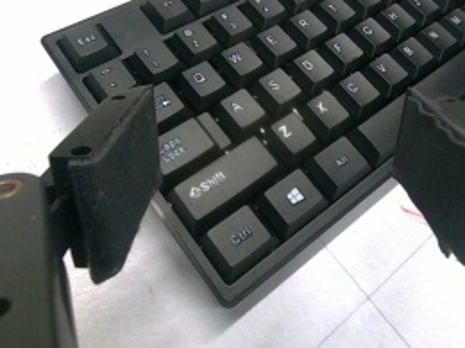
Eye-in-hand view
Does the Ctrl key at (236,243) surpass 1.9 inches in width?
No.
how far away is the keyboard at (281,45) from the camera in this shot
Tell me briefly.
6.4 inches.
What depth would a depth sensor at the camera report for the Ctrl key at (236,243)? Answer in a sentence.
It's 4.9 inches away.
